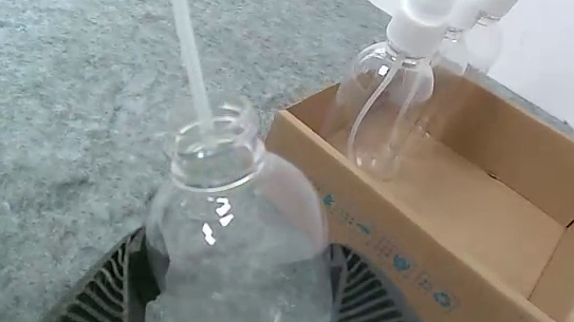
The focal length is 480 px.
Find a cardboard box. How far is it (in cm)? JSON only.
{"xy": [469, 231], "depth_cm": 29.6}
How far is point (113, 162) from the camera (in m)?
0.255
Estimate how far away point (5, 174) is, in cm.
23.5
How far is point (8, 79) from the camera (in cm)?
28.0
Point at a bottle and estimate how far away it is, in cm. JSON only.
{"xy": [237, 231], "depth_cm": 10.8}
